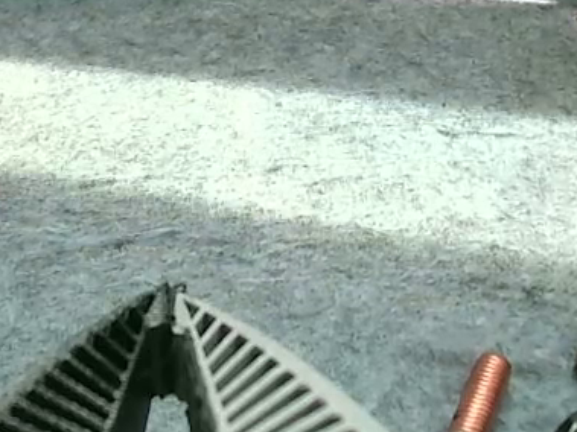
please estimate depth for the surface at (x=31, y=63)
26.5 cm.

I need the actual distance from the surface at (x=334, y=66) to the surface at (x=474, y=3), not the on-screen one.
7.4 cm.

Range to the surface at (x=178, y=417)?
18.9 cm.

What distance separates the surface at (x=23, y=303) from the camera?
20.5 cm.

